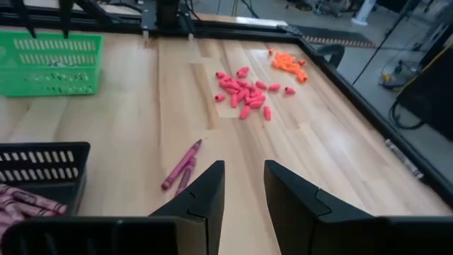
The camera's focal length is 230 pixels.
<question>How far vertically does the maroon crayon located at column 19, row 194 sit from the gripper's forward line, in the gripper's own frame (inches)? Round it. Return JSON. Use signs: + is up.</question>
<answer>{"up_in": -3}</answer>
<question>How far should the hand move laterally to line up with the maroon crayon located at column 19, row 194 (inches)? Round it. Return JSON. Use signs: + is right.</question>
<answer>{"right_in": -9}</answer>
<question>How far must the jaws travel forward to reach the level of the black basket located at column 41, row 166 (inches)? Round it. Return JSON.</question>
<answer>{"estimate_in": 4}</answer>
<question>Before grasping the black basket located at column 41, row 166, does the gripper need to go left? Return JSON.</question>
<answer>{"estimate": true}</answer>
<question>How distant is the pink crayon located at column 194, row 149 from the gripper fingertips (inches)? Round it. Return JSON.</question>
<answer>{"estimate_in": 8}</answer>
